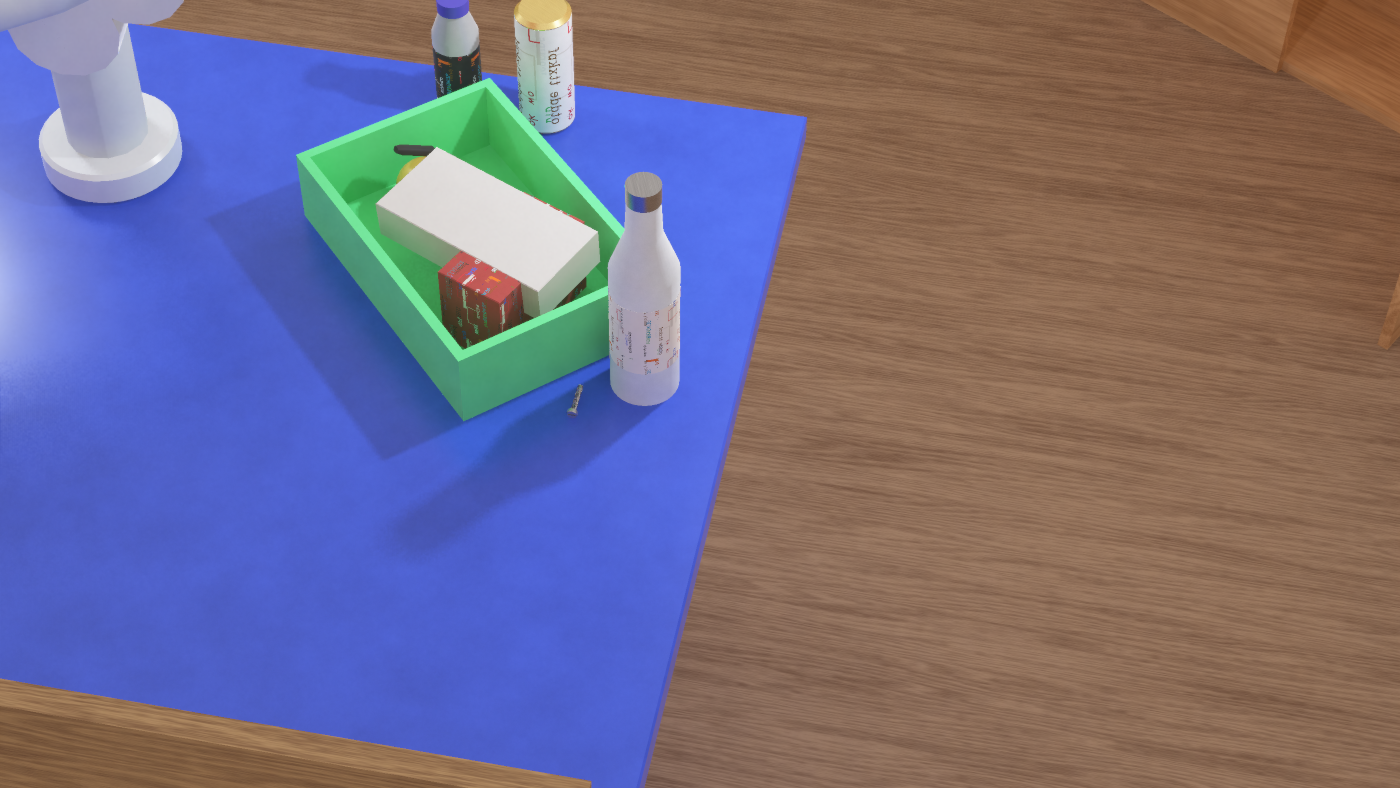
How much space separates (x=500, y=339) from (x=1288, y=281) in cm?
143.5

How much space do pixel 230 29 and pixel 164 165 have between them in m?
1.239

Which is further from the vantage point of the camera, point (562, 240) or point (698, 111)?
point (698, 111)

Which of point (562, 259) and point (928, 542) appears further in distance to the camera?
point (928, 542)

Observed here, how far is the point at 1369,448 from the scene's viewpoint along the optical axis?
2.950 metres

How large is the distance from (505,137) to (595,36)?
47.66 inches

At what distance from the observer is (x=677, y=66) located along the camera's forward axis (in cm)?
341.0

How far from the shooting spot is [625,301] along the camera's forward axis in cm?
200.9

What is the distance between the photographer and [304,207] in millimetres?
2242

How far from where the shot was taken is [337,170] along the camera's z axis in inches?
87.58

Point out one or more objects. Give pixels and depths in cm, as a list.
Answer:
- can [545,63]: 226.2 cm

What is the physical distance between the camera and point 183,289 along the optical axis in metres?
2.186

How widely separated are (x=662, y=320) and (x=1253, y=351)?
4.129 ft

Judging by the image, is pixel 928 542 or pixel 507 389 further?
pixel 928 542

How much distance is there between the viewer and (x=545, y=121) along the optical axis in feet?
7.593

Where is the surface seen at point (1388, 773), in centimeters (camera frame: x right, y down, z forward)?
(74.4, 41.0, 263.7)

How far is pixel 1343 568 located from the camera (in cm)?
282.5

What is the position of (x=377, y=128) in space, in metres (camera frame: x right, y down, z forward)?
(-0.293, -0.242, 2.221)
